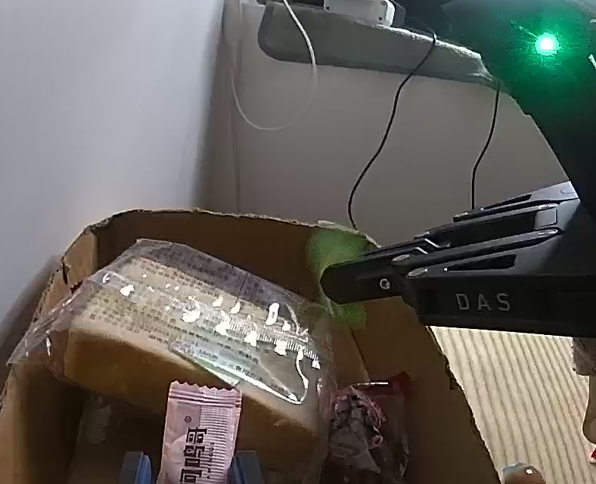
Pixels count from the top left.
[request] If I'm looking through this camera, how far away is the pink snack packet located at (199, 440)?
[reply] 120 mm
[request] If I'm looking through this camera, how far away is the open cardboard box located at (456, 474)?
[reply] 161 mm
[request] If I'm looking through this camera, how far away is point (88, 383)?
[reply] 155 mm
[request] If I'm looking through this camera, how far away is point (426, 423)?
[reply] 189 mm
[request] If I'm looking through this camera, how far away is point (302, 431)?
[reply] 164 mm
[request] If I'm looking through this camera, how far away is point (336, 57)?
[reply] 592 mm
